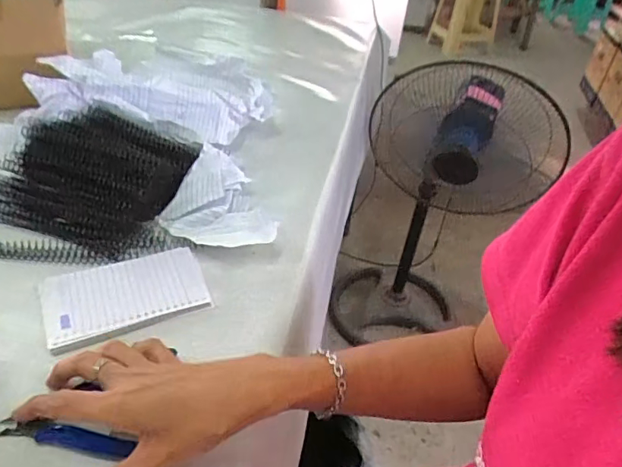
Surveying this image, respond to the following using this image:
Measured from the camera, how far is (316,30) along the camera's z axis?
3.874ft

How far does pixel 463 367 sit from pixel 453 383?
15 mm

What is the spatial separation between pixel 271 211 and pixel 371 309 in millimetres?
940

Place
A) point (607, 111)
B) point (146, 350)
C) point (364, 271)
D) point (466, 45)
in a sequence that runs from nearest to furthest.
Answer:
point (146, 350) → point (364, 271) → point (607, 111) → point (466, 45)

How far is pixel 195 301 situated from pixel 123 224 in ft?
0.40

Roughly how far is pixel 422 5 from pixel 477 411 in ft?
7.41

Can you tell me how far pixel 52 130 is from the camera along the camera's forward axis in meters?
0.54

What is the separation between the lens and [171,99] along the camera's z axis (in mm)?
634

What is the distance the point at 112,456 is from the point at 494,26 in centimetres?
265.1

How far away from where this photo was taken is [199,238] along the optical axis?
1.616 feet

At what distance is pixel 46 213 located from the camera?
506mm

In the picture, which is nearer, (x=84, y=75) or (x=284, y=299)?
(x=284, y=299)

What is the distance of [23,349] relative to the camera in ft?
1.30

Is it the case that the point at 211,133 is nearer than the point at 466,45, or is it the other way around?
the point at 211,133

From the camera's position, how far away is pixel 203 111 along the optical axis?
0.64 metres

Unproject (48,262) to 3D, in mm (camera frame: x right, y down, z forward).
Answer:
(-251, 28, 470)

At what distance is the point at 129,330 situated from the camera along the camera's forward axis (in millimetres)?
416

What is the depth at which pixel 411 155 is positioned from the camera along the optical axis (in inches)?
43.79

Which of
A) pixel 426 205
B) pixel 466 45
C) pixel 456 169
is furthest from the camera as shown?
pixel 466 45

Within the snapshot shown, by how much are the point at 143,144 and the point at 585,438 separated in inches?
20.19

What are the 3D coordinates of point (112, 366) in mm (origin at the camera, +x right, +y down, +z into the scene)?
(-138, 92, 342)

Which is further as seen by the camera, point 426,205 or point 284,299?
point 426,205

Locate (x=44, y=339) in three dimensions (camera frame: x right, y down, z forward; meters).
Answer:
(-0.218, 0.087, 0.403)
